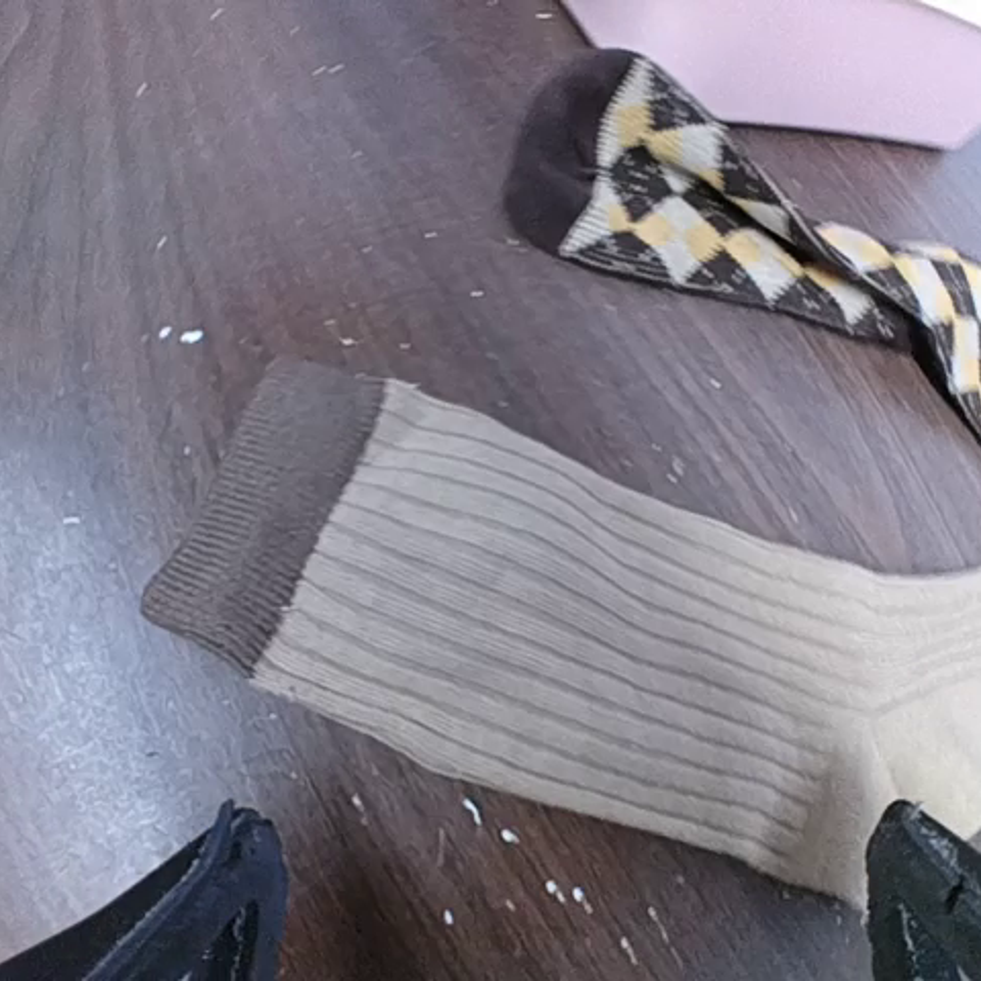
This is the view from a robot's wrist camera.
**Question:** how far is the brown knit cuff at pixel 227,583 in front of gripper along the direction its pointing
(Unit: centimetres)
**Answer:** Approx. 5.0 centimetres.

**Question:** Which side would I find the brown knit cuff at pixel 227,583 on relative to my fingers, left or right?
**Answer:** Pretty sure it's left.

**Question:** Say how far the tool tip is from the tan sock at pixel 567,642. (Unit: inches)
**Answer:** The fingertips are 2.4 inches from the tan sock at pixel 567,642.

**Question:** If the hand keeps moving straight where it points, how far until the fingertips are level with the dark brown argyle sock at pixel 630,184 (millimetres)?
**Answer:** I'd say 159 millimetres.

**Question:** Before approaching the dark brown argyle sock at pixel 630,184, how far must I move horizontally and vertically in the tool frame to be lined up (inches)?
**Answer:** In the gripper's own frame, pointing the fingers straight at the dark brown argyle sock at pixel 630,184 calls for a shift of 0.8 inches right and 3.6 inches up.

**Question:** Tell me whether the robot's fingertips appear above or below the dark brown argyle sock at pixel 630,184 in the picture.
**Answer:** The robot's fingertips appear below the dark brown argyle sock at pixel 630,184 in the picture.

